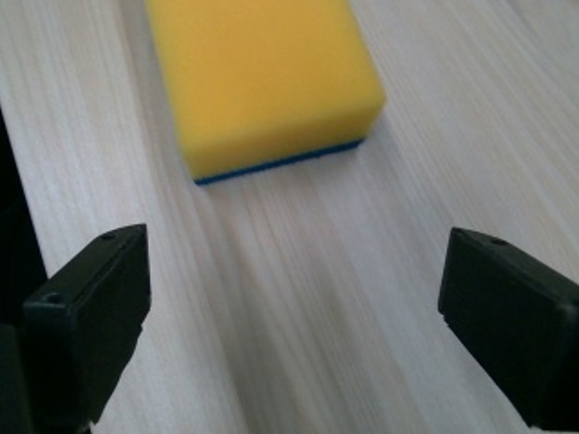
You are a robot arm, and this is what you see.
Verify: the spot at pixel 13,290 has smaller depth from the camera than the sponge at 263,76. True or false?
false
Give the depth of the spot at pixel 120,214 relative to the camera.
about 0.148 m
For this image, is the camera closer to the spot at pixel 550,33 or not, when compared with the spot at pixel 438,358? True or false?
false
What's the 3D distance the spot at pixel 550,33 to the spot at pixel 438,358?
about 0.152 m
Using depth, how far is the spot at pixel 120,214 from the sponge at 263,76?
about 0.075 m
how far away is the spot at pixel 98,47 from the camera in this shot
about 0.164 m
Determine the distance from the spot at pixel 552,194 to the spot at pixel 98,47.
about 0.199 m
